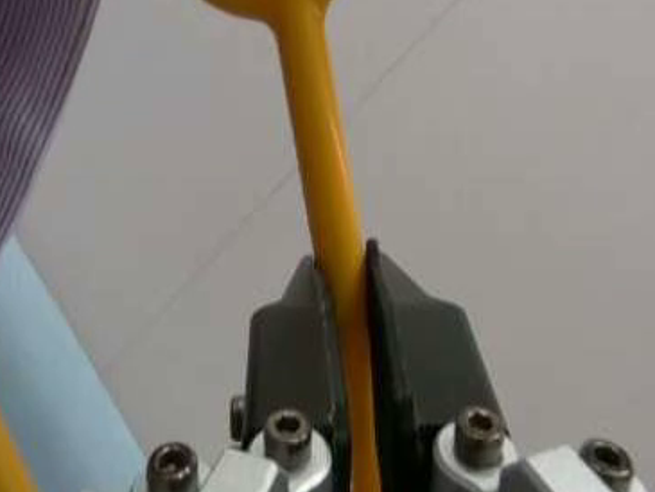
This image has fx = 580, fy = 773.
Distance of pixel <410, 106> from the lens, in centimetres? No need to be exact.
62
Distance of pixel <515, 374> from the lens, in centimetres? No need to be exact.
59
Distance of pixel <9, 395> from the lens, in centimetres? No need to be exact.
48
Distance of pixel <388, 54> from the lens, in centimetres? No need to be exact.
63
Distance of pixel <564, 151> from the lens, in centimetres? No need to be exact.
63
